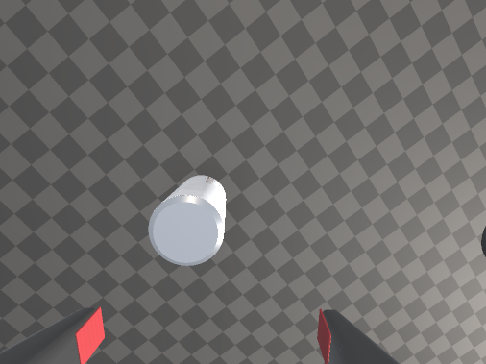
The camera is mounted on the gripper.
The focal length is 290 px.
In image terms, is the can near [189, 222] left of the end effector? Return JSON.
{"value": true}
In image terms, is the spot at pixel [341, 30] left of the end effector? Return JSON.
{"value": false}
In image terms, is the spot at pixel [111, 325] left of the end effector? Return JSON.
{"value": true}
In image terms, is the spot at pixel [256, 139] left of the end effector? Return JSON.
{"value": false}
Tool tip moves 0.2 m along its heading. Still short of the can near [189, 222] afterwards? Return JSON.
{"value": false}
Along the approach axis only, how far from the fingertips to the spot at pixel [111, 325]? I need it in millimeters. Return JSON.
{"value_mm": 216}
